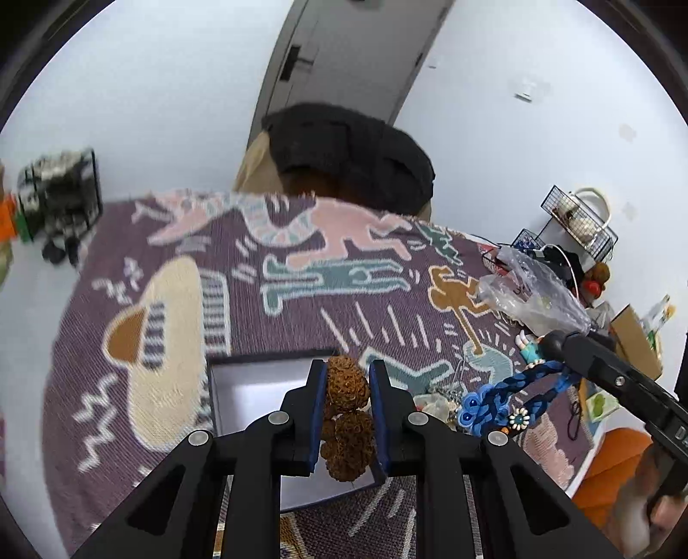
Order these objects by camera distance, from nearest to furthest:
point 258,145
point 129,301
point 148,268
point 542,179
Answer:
point 129,301 → point 148,268 → point 258,145 → point 542,179

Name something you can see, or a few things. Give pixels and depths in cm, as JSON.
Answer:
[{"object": "purple figure-patterned woven cloth", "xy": [267, 318], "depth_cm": 27.6}, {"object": "open white-lined box", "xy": [254, 387], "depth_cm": 21.1}]

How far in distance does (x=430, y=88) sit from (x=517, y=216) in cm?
97.3

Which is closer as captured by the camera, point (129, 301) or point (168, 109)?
point (129, 301)

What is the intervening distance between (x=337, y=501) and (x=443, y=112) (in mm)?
1591

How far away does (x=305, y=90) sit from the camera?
115.2 cm

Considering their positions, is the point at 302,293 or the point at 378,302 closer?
the point at 302,293

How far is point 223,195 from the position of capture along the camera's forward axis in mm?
359

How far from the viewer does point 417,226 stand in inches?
20.51

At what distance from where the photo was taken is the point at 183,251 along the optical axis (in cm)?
29.2

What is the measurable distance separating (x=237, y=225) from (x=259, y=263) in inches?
3.47

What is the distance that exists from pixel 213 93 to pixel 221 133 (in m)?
0.263

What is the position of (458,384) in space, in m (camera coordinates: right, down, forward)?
(0.143, 0.109, 0.305)

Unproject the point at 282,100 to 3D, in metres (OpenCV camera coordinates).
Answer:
(-0.363, -1.124, 1.156)

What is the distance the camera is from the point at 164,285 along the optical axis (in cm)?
24.9

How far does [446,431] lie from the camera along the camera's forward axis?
0.230 ft

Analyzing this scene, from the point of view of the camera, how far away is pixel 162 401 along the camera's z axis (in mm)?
175

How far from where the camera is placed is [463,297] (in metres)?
0.439
